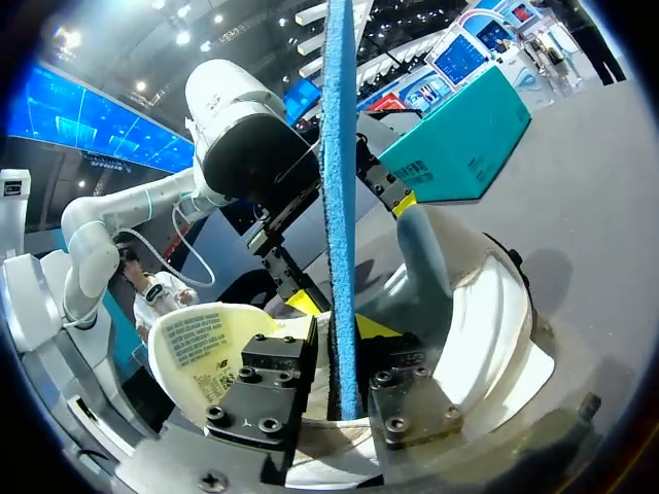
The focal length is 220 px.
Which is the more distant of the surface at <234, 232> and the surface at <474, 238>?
the surface at <234, 232>
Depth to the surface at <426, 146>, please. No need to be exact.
29 centimetres
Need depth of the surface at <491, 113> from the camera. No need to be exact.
26 centimetres
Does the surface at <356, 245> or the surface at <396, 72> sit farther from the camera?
the surface at <396, 72>
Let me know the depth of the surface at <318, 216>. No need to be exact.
252 centimetres
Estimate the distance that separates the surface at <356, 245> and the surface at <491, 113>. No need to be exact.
47 centimetres
